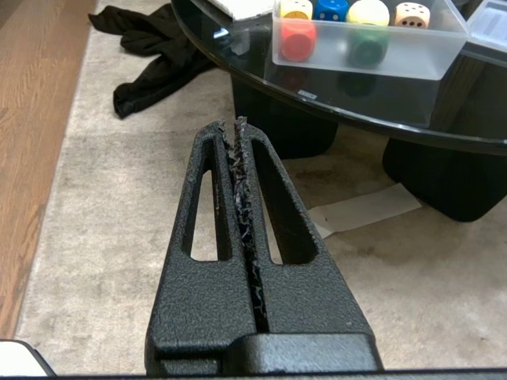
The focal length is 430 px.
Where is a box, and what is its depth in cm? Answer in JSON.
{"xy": [405, 52], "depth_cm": 57.0}
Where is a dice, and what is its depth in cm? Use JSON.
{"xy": [410, 11], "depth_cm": 64.4}
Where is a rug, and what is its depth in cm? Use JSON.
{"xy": [465, 306], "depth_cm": 77.9}
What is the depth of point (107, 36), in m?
1.56
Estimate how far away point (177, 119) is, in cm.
119.1
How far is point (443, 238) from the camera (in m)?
0.89
